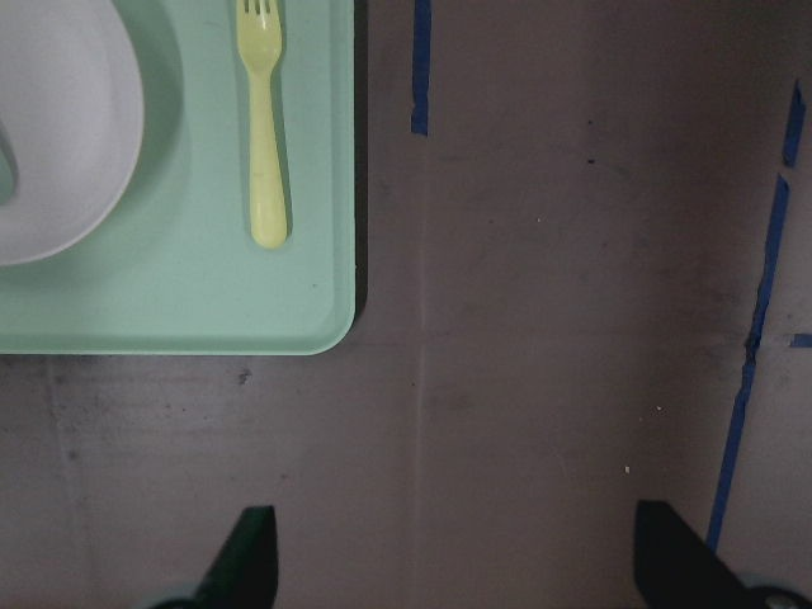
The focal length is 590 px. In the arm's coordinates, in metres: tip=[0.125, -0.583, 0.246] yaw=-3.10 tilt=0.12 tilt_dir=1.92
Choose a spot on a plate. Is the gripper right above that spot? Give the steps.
Plate: pixel (71, 98)
Going straight down, the gripper lands at: (415, 316)
Error right in the image ~ -0.200 m
Error up in the image ~ 0.142 m
Image right, in the arm's axes = (cos(yaw), sin(yaw)) = (cos(-3.10), sin(-3.10)) = (-0.999, -0.042)
Image up, in the arm's axes = (-sin(yaw), cos(yaw)) = (0.042, -0.999)
Move = error right * image right + error up * image up = -0.200 * (-0.999, -0.042) + 0.142 * (0.042, -0.999) = (0.206, -0.133) m
New position = tip + move = (0.125, -0.583) + (0.206, -0.133) = (0.331, -0.716) m
Length of the move = sqrt(0.206**2 + (-0.133)**2) = 0.245 m
Lined up (within 0.02 m)? 0.245 >= 0.02, so no
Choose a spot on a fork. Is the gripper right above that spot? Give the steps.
Fork: pixel (269, 178)
Going straight down, the gripper lands at: (415, 316)
Error right in the image ~ -0.087 m
Error up in the image ~ 0.093 m
Image right, in the arm's axes = (cos(yaw), sin(yaw)) = (cos(-3.10), sin(-3.10)) = (-0.999, -0.042)
Image up, in the arm's axes = (-sin(yaw), cos(yaw)) = (0.042, -0.999)
Move = error right * image right + error up * image up = -0.087 * (-0.999, -0.042) + 0.093 * (0.042, -0.999) = (0.091, -0.089) m
New position = tip + move = (0.125, -0.583) + (0.091, -0.089) = (0.216, -0.672) m
Length of the move = sqrt(0.091**2 + (-0.089)**2) = 0.127 m
Lined up (within 0.02 m)? 0.127 >= 0.02, so no
